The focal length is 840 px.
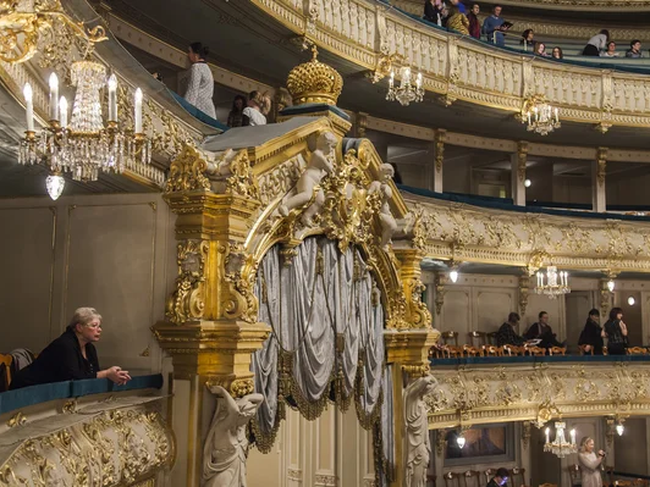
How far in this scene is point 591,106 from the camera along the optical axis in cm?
1956

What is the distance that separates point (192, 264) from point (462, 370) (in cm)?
993

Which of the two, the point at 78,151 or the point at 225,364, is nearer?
the point at 78,151

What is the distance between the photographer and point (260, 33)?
13502 millimetres

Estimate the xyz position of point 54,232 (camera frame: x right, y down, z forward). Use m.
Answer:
(-2.57, -0.10, 7.96)

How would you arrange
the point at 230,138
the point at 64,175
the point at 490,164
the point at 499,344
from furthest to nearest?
the point at 490,164 → the point at 499,344 → the point at 230,138 → the point at 64,175

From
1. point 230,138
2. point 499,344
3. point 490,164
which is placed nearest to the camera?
point 230,138

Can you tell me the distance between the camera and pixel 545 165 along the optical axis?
22.4 meters

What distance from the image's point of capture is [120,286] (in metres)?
7.77

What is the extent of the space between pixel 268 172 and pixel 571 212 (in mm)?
12167

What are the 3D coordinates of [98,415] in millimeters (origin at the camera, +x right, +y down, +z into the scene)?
(-1724, 1310, 6374)

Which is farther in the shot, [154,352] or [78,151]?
[154,352]

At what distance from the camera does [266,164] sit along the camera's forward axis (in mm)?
8477

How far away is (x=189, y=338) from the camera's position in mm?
7479

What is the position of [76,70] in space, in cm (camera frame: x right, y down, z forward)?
(-163, -113, 548)

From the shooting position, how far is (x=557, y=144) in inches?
836

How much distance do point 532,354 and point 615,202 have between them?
7625mm

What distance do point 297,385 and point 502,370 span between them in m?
9.34

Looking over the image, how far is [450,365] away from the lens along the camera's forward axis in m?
16.1

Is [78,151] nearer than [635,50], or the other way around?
[78,151]

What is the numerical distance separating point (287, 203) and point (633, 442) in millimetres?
16389

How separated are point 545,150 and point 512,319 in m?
4.64

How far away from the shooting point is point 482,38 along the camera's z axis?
19.5 m
